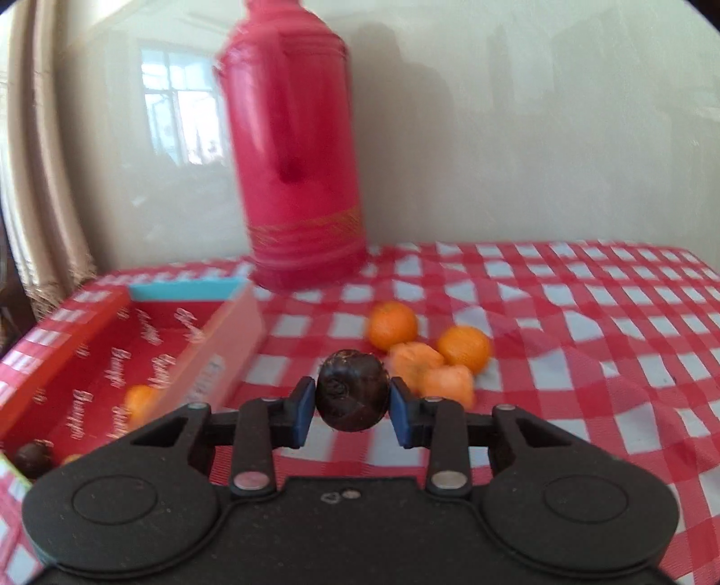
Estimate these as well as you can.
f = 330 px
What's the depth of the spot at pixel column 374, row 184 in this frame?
45.5 cm

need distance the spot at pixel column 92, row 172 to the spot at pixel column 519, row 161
79.2 cm

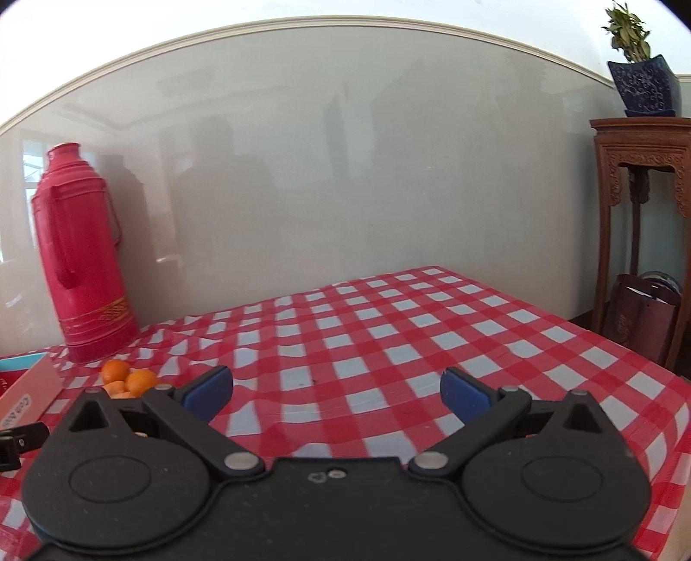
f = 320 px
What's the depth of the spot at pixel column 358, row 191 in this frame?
58.4 cm

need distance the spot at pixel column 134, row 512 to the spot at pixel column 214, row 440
2.8 cm

